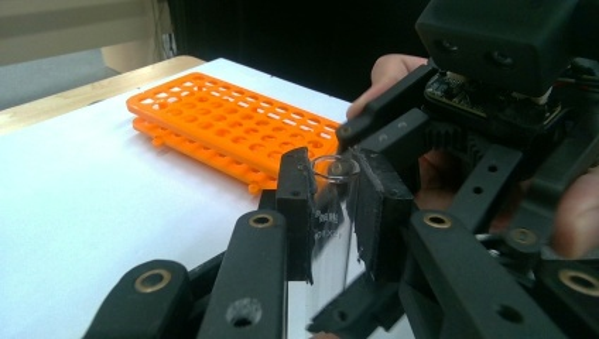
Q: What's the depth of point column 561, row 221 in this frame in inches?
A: around 3.9 in
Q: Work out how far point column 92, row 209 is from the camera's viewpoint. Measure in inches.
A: around 11.3 in
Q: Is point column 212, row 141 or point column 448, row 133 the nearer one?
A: point column 448, row 133
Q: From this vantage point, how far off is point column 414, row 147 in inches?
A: around 5.2 in
